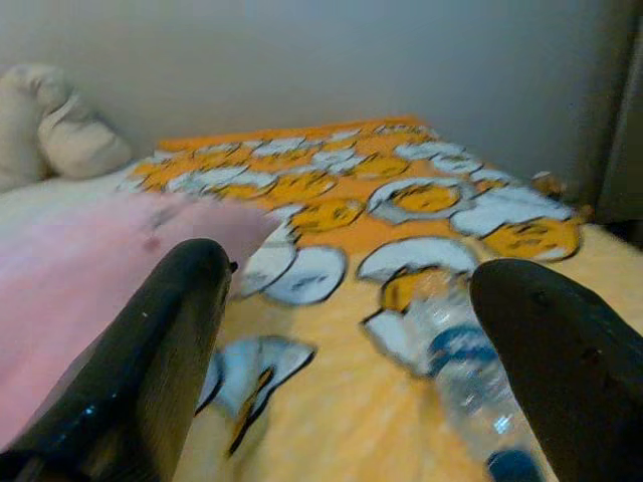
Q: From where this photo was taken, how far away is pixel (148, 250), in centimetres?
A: 28.6
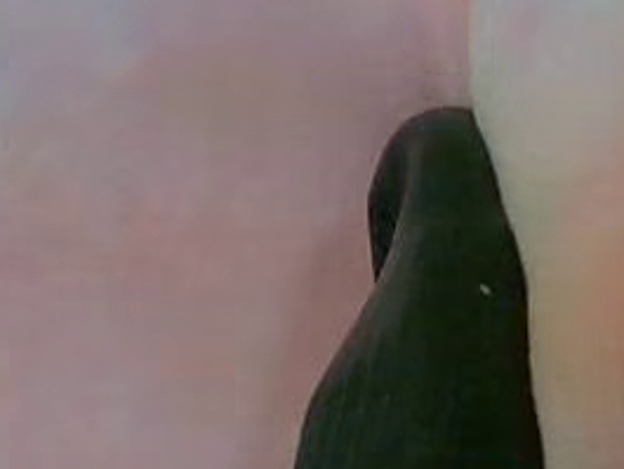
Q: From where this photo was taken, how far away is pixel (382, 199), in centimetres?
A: 8.3
